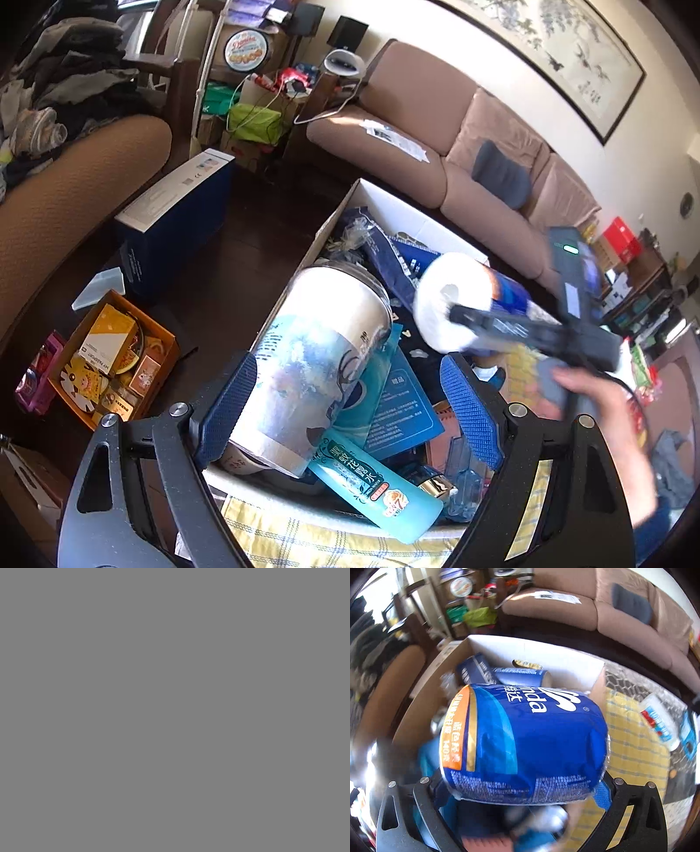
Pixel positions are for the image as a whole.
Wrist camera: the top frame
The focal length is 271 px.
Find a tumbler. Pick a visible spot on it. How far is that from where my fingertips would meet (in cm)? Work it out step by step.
Where the fingertips would meet: at (346, 352), depth ≈ 13.1 cm
Tumbler: at (315, 363), depth ≈ 13.5 cm
Forward = object depth - fingertip depth = 13.5 - 13.1 = 0.4 cm
Right of the fingertips ≈ -1.6 cm
Down from the fingertips ≈ 0.8 cm
Total distance = √(forward² + right² + down²) = √(0.4² + (-1.6)² + 0.8²) = 1.8 cm
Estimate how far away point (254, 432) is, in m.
0.107
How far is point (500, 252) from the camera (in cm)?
105.4
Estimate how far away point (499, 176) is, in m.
1.154
